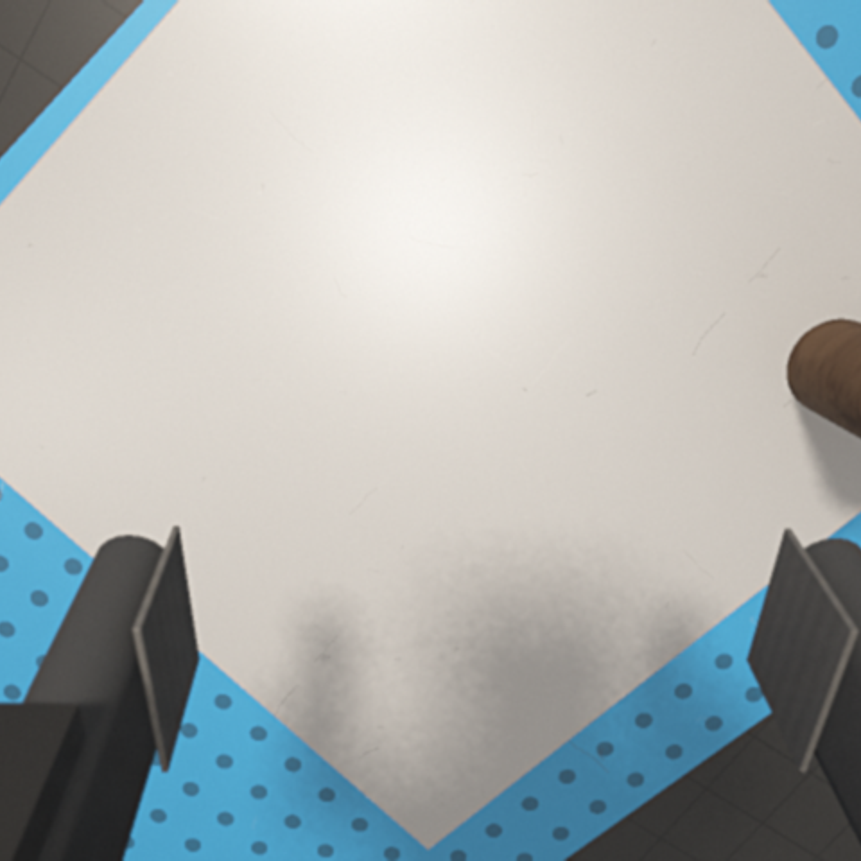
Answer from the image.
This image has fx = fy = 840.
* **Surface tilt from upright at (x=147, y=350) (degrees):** 90 deg
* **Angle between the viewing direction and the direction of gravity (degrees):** 16 deg
